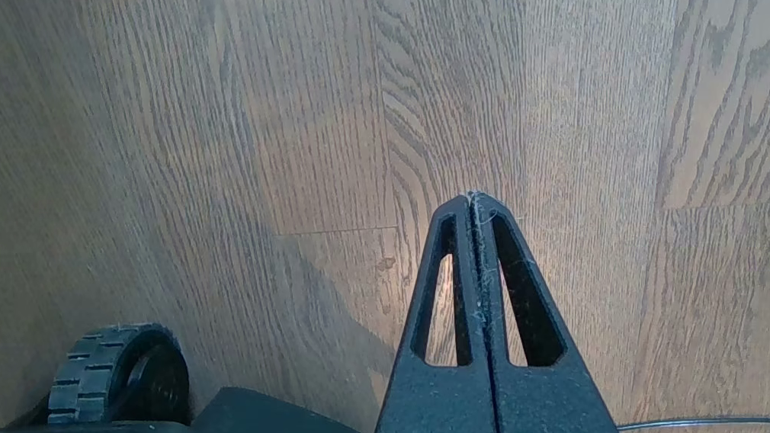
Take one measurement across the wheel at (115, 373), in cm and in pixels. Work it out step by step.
Real size ≈ 12.1 cm
Endpoints: (56, 373), (186, 373)
Size in the image = 186 − 56 = 130 px
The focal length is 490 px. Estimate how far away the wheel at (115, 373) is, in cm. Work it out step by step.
Distance from the camera = focal length × real size ÷ size in the image = 490 × 12.1 ÷ 130 = 45.6 cm
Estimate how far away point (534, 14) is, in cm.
40.0
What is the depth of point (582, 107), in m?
0.43
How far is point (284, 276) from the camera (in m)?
0.51
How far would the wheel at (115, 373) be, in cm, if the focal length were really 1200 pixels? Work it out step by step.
Distance from the camera = focal length × real size ÷ size in the image = 1200 × 12.1 ÷ 130 = 111.7 cm
